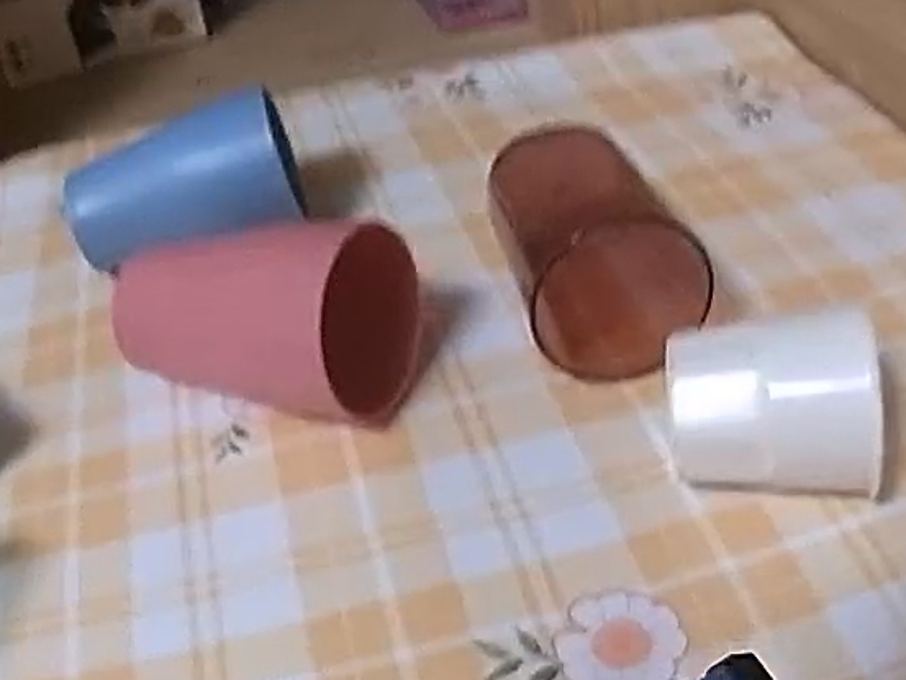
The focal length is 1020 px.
<question>The white cup at (775, 403) would fall on which page of a book spread, left or right, if the image is printed as-is?</question>
<answer>Right</answer>
<question>Suppose the frame gets spun around a half turn. Would the white cup at (775, 403) then be to the left or right of the pink cup at (292, 315)?</question>
<answer>Left</answer>
<question>If you were aiming the camera, would you swing it left or right to put the pink cup at (292, 315) dead centre?</question>
<answer>Left</answer>
